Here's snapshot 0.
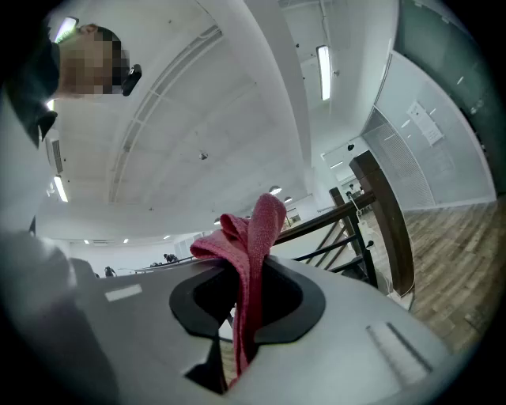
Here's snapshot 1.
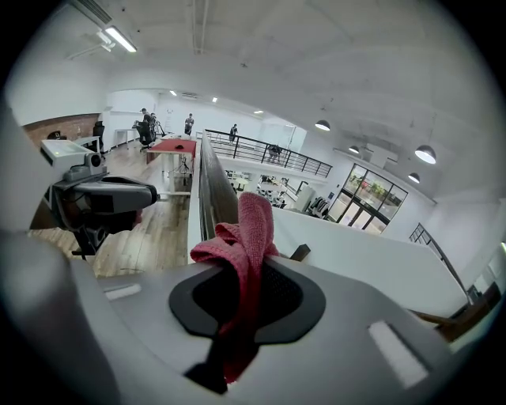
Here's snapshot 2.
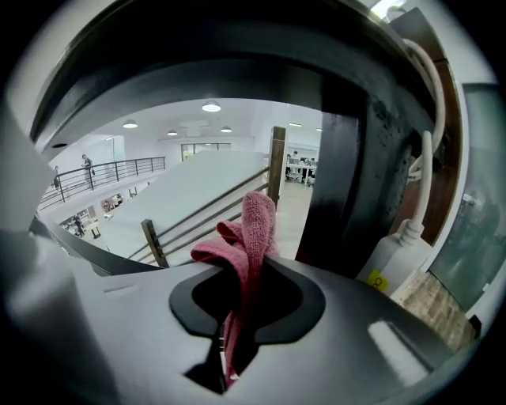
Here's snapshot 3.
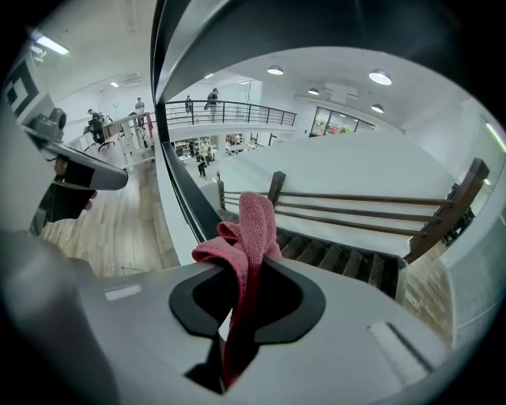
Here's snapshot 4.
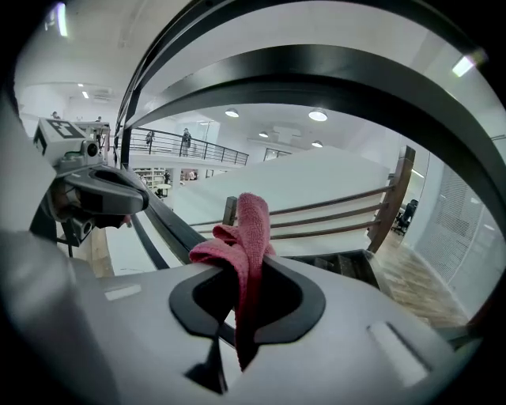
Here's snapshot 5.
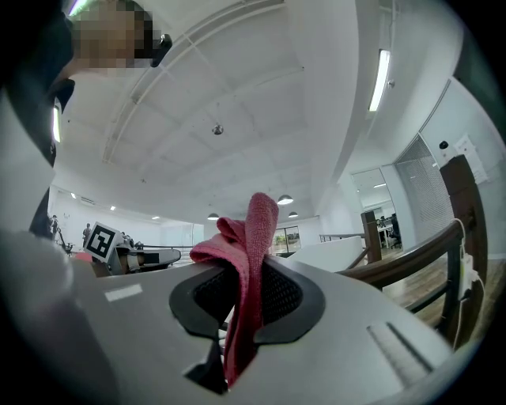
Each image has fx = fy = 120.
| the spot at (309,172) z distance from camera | 4.0 m |
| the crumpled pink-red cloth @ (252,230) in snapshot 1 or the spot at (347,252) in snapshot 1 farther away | The spot at (347,252) in snapshot 1 |
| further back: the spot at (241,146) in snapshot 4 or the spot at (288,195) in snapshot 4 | The spot at (241,146) in snapshot 4 |
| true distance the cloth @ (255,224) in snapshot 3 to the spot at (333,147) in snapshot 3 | 1.3 m |
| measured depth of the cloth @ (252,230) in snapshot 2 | 0.1 m |
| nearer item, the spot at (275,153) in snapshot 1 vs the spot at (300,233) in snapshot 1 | The spot at (300,233) in snapshot 1 |
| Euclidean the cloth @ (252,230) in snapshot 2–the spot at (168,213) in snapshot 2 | 1.8 m |
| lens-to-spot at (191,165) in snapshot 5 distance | 3.3 m |
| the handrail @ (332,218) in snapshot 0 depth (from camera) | 0.6 m |
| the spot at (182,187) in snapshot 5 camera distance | 4.2 m |
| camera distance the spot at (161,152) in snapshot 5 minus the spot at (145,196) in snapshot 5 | -0.6 m |
